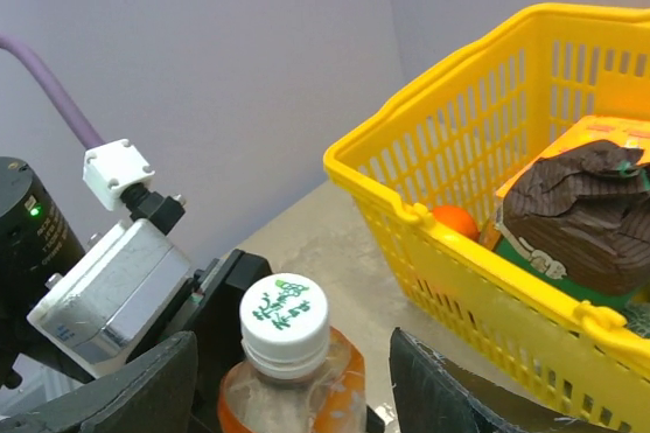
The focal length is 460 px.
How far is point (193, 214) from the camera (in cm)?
77.5
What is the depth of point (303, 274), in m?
0.710
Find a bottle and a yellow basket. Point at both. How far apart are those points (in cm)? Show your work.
Bottle: at (292, 403), depth ≈ 17.0 cm
Yellow basket: at (466, 125), depth ≈ 52.7 cm
Offset in the image plane ≈ 30.2 cm
Depth offset = 52.7 − 17.0 = 35.7 cm
Straight-line distance = √(offset in the image plane² + depth offset²) = √(30.2² + 35.7²) = 46.8 cm
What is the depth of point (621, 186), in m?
0.292
